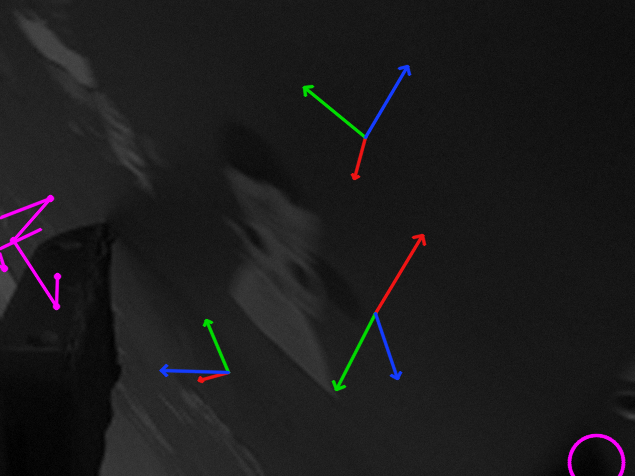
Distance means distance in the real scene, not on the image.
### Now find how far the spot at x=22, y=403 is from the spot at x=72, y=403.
5 millimeters

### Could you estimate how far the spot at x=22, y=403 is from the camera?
68 millimeters

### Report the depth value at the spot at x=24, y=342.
69 millimeters

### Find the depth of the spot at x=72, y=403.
70 millimeters

